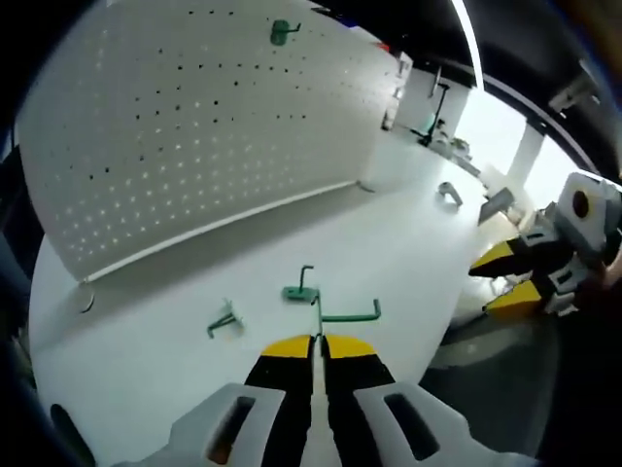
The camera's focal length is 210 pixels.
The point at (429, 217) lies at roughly 51.4 cm from the camera.
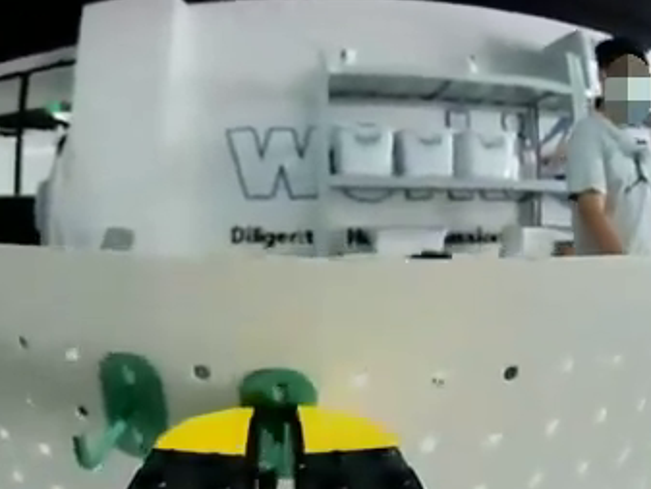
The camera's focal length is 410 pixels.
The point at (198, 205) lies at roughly 257.0 cm from the camera.
